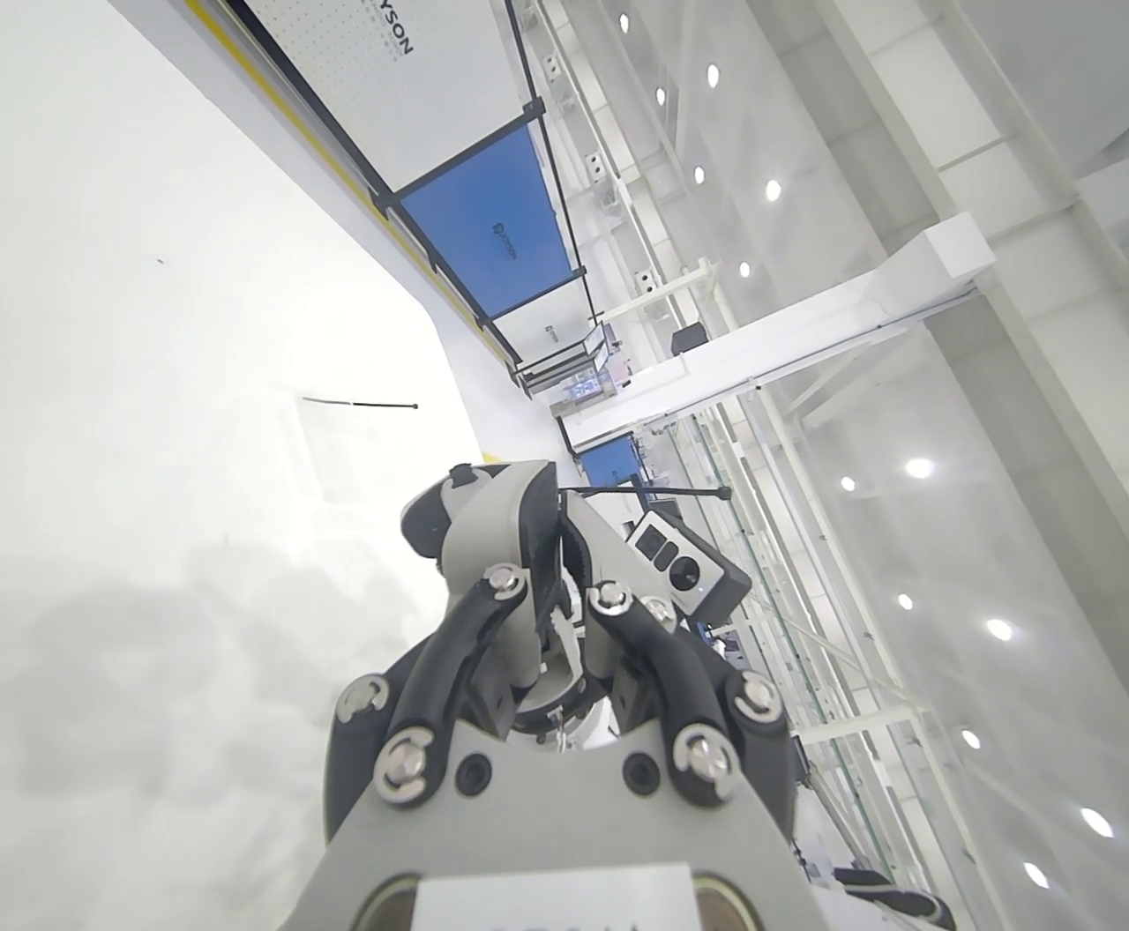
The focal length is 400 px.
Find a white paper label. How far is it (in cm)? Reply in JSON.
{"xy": [624, 897], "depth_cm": 4.9}
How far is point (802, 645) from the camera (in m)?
4.807
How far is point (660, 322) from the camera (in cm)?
498.8
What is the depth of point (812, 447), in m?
4.493
